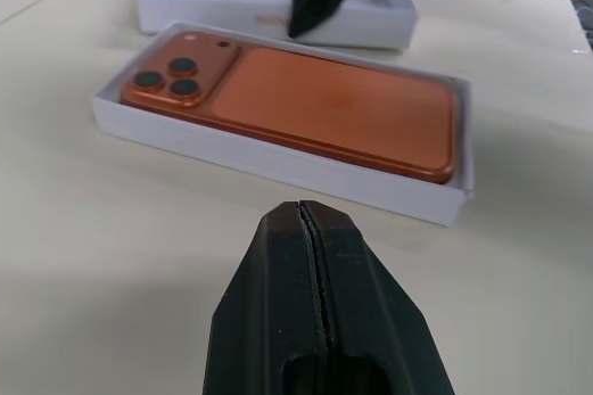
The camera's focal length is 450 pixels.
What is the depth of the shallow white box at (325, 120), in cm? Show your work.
True size ≈ 17.5 cm
Edge pixels: (123, 70), (472, 157)
Apparent size = √((472 - 123)² + (157 - 70)²) = 360 px
Distance from the camera = focal length × true size / apparent size = 450 × 17.5 / 360 = 21.9 cm
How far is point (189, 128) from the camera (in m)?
0.207
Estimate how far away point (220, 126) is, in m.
0.205
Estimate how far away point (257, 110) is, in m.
0.211
